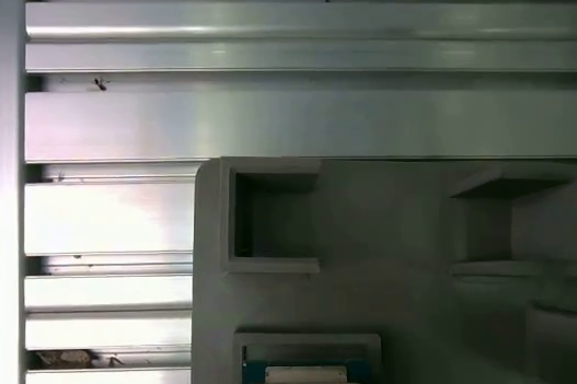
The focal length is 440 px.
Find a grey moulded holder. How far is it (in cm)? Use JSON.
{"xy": [267, 236], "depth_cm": 18.2}
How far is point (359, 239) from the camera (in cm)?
18.3
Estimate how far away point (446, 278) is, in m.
0.183
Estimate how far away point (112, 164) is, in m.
0.188
